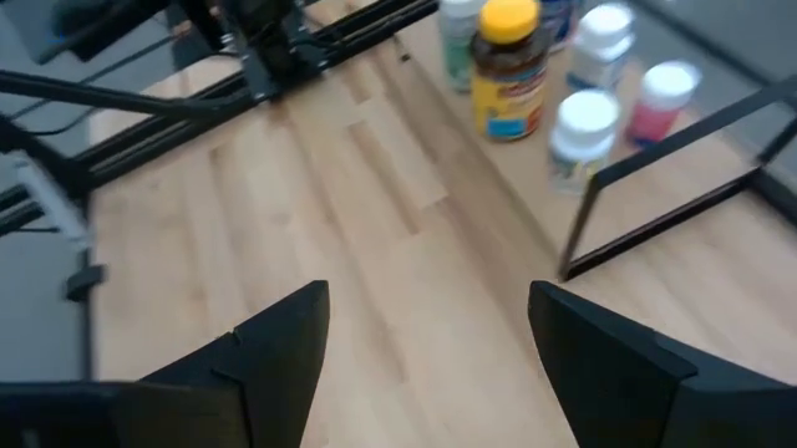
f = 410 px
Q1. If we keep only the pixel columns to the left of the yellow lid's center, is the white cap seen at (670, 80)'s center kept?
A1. No.

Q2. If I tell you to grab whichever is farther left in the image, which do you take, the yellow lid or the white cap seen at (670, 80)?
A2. The yellow lid.

